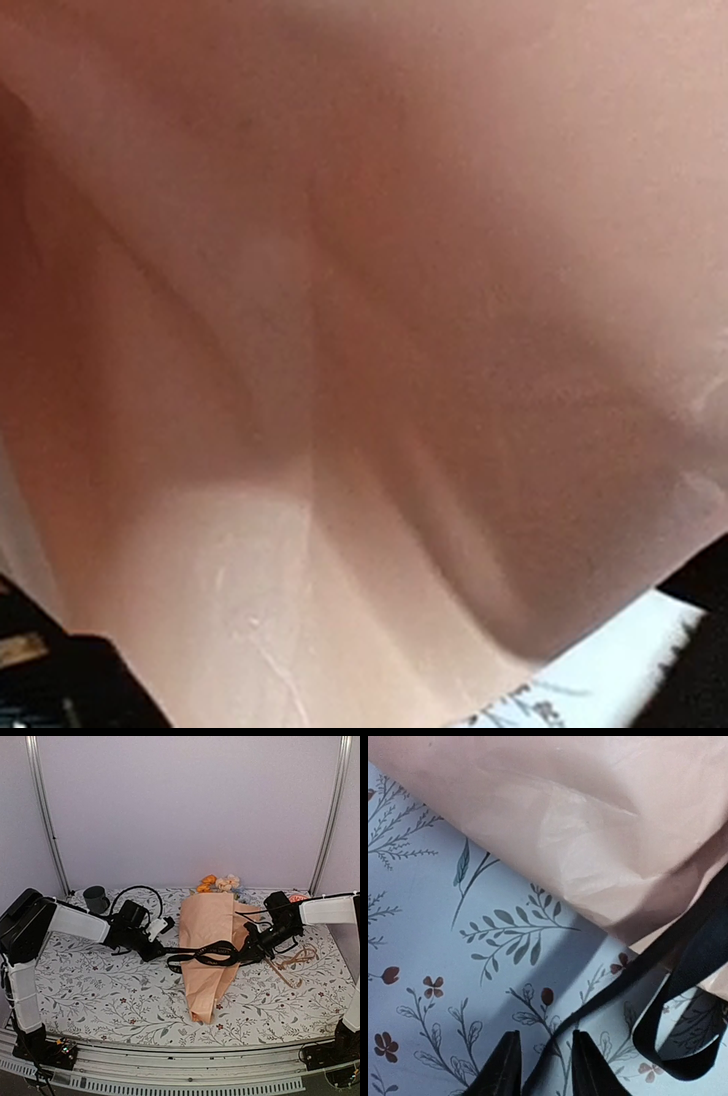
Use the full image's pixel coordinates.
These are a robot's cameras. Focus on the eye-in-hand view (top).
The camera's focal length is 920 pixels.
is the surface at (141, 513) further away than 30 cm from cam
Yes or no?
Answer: No.
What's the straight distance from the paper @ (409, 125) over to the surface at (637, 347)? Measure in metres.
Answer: 0.036
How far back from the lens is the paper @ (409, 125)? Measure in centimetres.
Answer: 10.4
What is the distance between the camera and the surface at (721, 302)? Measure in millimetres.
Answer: 94
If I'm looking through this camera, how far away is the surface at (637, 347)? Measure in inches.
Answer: 4.0
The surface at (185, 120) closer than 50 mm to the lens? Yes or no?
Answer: No.
